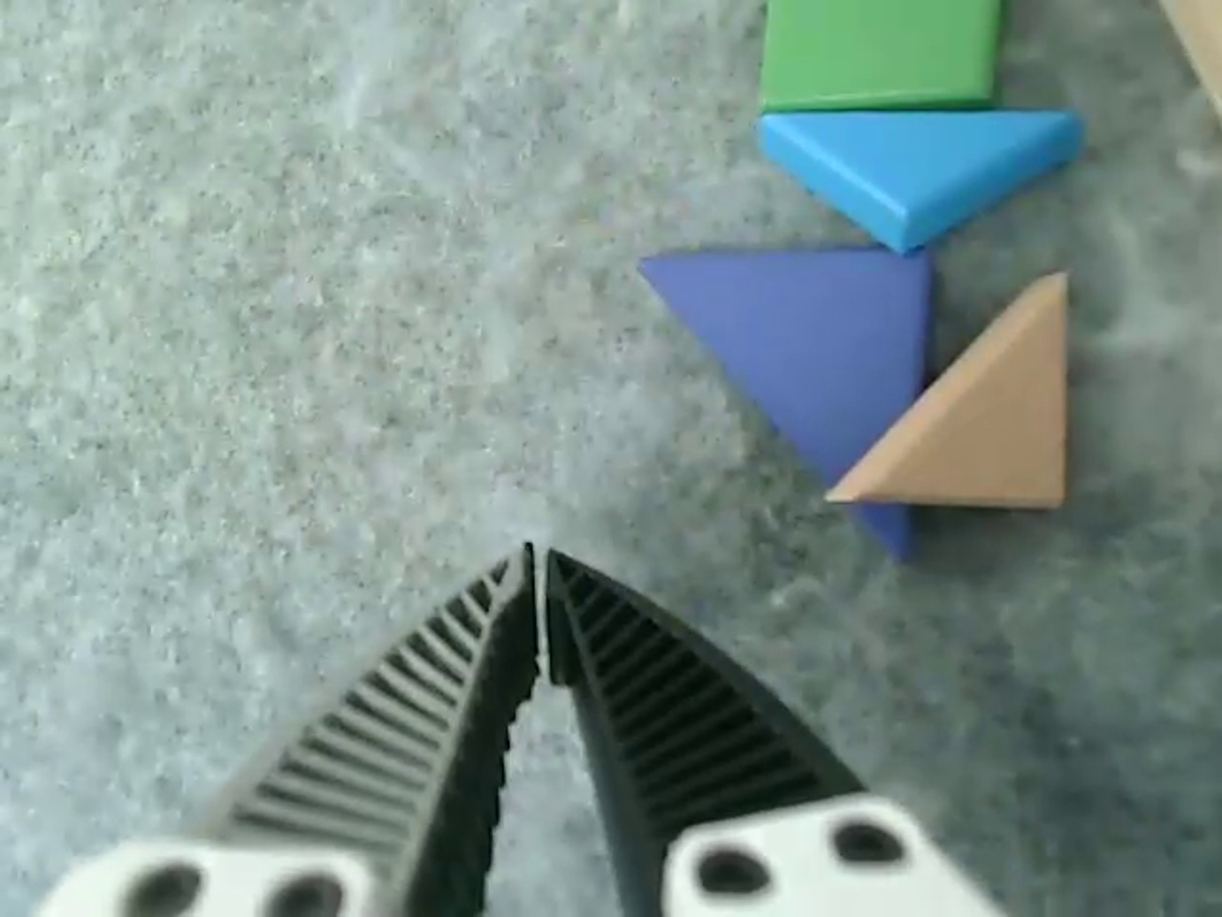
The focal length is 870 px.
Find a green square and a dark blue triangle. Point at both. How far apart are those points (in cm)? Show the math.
Green square: pixel (879, 48), depth ≈ 12.4 cm
Dark blue triangle: pixel (810, 342), depth ≈ 12.7 cm
Offset across the image ≈ 4.2 cm
Depth offset = 12.7 - 12.4 = 0.3 cm
Straight-line distance = √(offset across the image² + depth offset²) = √(4.2² + 0.3²) = 4.2 cm
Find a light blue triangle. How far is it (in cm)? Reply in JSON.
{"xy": [919, 165], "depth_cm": 12.1}
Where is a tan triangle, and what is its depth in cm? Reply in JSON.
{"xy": [986, 423], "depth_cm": 11.4}
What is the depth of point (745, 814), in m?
0.081
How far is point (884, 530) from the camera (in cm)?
12.5
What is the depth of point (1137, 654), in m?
0.119
